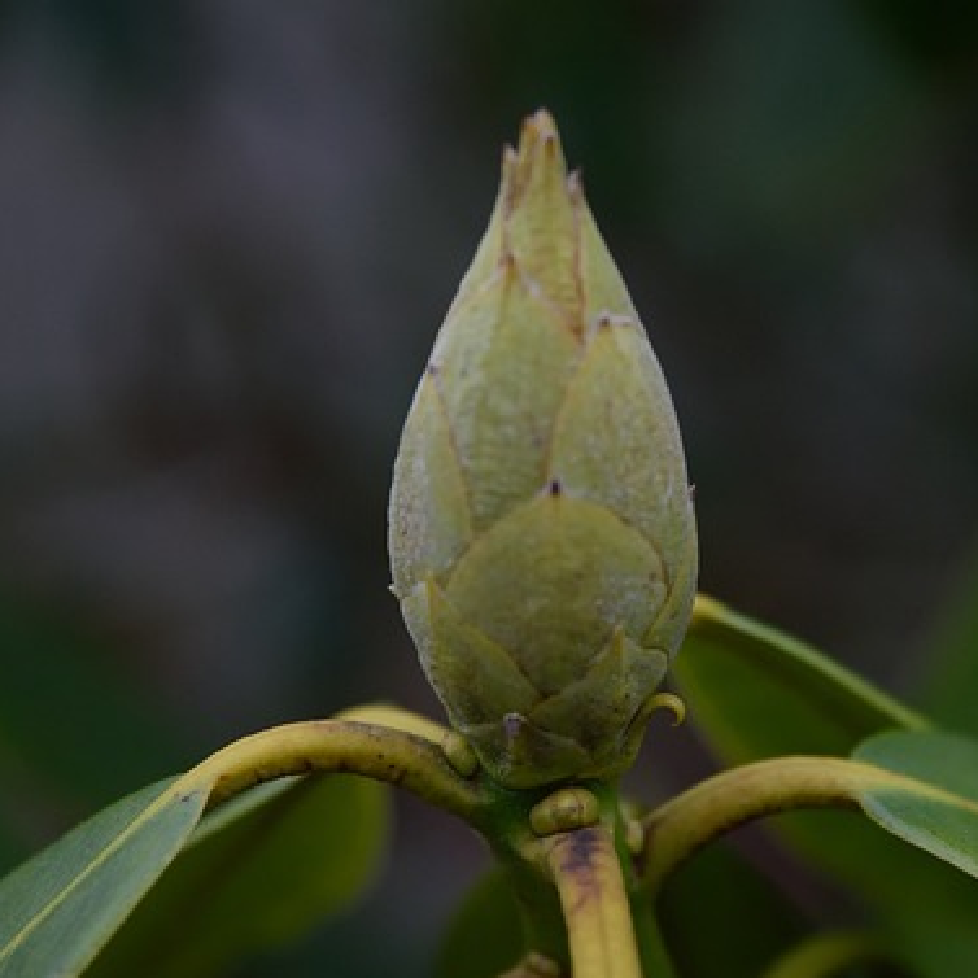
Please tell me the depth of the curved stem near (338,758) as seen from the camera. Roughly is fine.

18 cm

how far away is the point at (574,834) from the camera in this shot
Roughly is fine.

18 cm

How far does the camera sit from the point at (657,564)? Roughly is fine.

17 cm

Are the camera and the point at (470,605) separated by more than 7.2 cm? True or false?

true

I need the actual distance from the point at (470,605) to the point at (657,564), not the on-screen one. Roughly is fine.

1 cm

